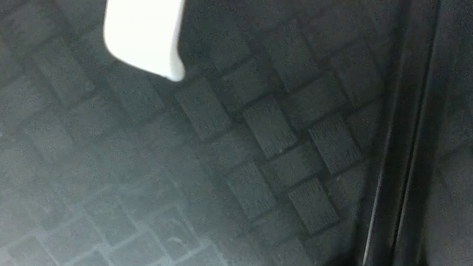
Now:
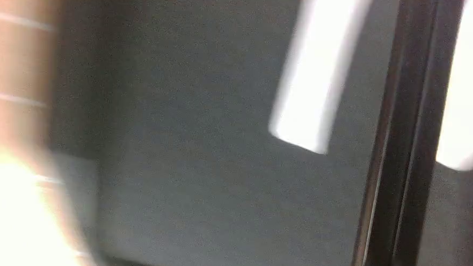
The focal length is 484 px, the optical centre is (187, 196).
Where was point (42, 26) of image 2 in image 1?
out of view
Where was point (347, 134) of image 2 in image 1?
out of view
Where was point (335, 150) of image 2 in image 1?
out of view
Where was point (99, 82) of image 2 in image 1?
out of view
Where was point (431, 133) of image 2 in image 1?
moved
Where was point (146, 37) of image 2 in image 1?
out of view
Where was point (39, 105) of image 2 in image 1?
out of view
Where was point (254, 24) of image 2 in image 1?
out of view
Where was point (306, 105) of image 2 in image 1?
out of view
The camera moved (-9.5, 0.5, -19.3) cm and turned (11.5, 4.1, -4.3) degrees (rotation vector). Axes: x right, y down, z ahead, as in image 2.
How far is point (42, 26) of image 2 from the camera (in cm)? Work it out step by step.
In image 1: out of view, so can't triangulate
Depth ≈ 27.0 cm
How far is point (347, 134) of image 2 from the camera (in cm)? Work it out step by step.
In image 1: out of view, so can't triangulate
Depth ≈ 29.2 cm
